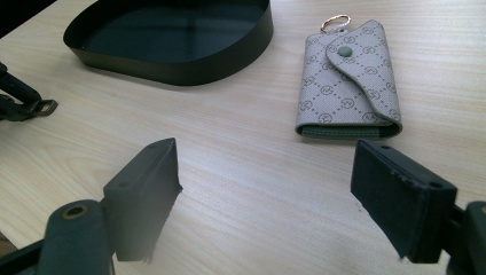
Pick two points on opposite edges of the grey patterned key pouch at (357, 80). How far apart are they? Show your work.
Physical span ≈ 6.1 cm
Edge pixels: (303, 80), (393, 80)
Apparent span = 393 − 303 = 90 px
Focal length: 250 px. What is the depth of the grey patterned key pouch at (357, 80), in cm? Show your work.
Depth = focal length × physical span / apparent span = 250 × 6.1 / 90 = 16.9 cm
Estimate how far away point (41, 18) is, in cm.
47.3
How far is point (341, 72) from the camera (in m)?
0.181
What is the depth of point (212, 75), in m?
0.238
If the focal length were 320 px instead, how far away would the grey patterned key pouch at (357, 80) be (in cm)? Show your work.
Depth = focal length × physical span / apparent span = 320 × 6.1 / 90 = 21.7 cm
